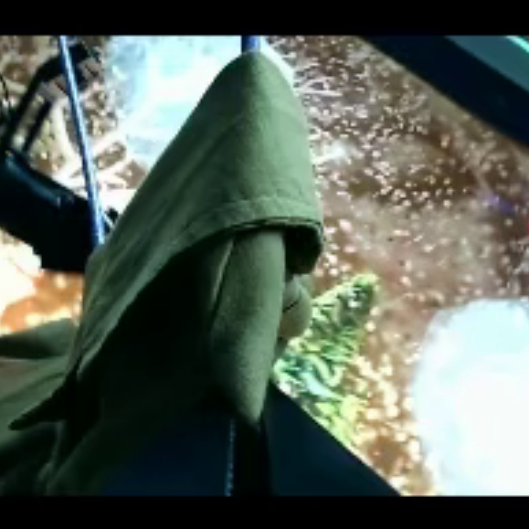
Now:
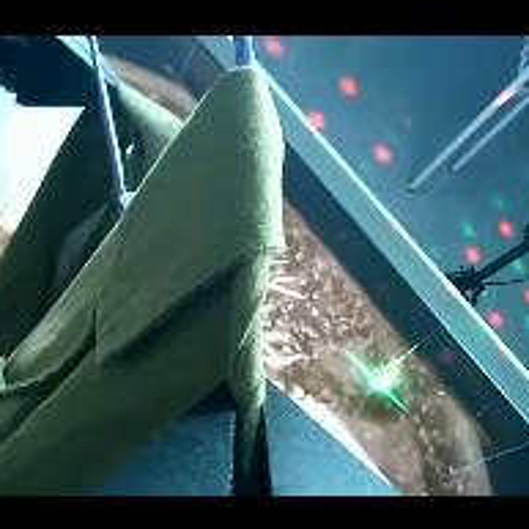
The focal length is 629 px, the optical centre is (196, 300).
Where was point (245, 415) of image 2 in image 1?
on the gripper
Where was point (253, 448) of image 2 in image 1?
on the gripper
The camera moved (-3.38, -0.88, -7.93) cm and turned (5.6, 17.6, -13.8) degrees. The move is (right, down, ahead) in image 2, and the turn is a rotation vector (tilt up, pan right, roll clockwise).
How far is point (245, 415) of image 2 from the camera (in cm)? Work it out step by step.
In image 1: it moves with the camera, so can't triangulate
Depth ≈ 14.1 cm
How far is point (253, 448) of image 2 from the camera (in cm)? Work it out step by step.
In image 1: it moves with the camera, so can't triangulate
Depth ≈ 13.7 cm
